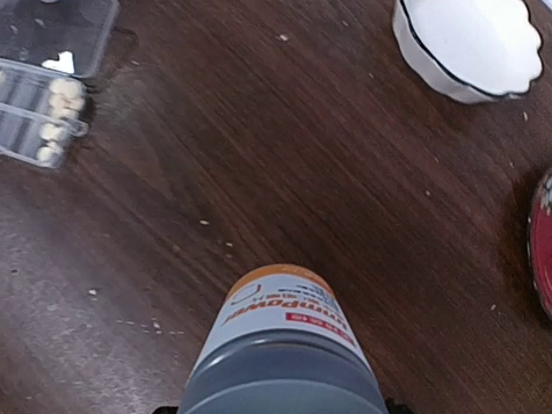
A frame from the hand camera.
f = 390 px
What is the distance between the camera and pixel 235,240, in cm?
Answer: 26 cm
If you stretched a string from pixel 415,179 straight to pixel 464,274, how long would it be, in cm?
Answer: 8 cm
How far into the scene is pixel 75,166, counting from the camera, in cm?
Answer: 25 cm
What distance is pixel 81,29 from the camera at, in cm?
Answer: 27 cm
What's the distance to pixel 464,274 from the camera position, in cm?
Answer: 27 cm
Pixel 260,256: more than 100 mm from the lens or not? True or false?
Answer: True
